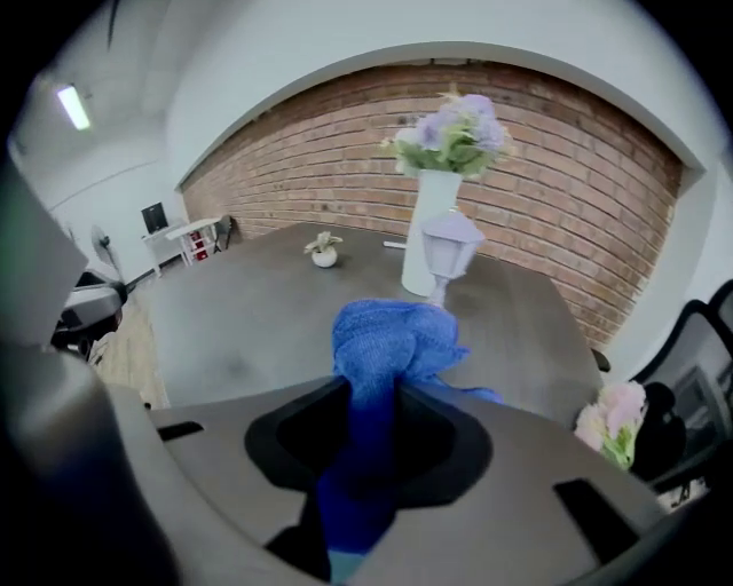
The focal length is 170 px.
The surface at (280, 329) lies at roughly 10.9 inches from the camera.
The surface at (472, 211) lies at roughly 20.3 inches from the camera.
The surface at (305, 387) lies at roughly 2.9 inches from the camera.
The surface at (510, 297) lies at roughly 14.1 inches from the camera.
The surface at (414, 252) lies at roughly 13.0 inches from the camera.
